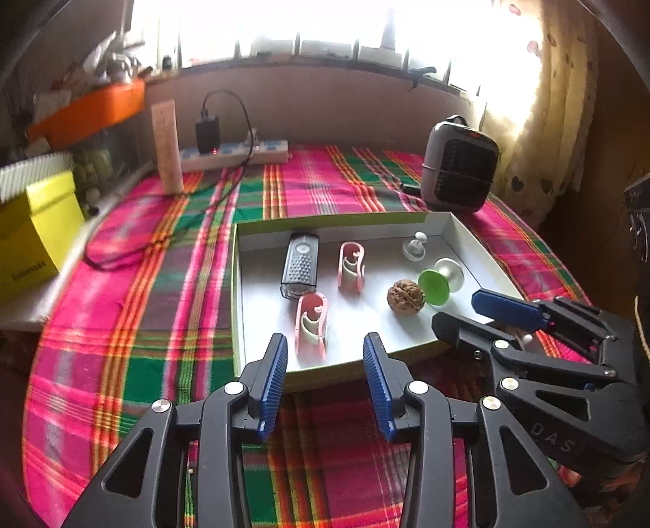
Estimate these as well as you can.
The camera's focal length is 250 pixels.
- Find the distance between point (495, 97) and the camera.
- 45.7 centimeters
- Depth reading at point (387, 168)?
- 44.5 centimeters
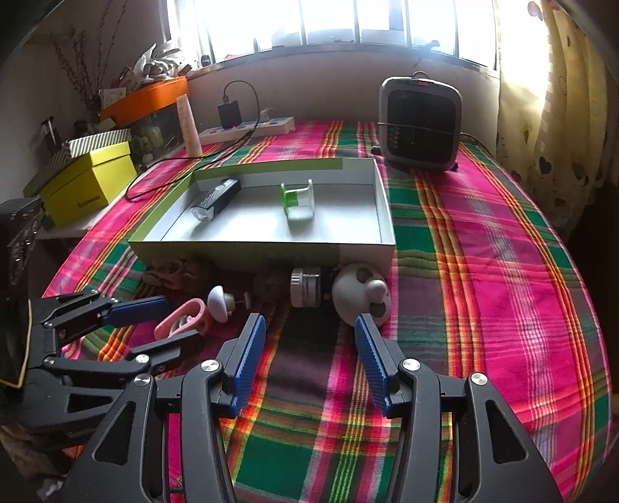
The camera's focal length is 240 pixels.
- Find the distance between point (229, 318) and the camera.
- 16.3 centimeters
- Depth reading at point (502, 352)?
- 11.5 centimeters
